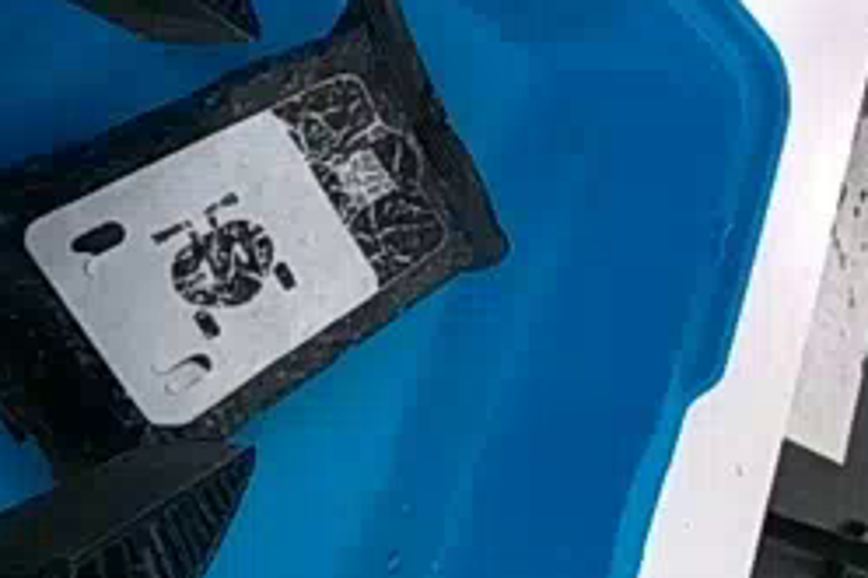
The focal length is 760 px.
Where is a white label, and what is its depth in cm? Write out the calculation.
Position in the image: (201, 264)
Endpoints: (87, 336), (322, 197)
Apparent span = √((322 - 87)² + (336 - 197)²) = 273 px
Actual span ≈ 6.3 cm
Depth = focal length × actual span / apparent span = 760 × 6.3 / 273 = 17.5 cm
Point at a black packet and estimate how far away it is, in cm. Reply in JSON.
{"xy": [348, 89], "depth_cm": 20.9}
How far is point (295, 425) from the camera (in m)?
0.24
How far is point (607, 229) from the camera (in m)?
0.28
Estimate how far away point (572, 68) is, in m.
0.28
